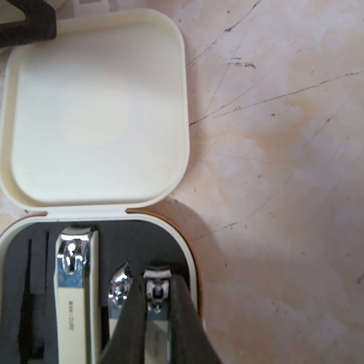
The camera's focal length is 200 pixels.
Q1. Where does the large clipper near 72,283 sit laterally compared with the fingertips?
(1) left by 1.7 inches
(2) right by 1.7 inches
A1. (1) left by 1.7 inches

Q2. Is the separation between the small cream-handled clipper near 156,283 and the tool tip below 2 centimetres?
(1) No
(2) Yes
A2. (2) Yes

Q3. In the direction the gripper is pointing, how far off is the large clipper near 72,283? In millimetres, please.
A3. 10 millimetres

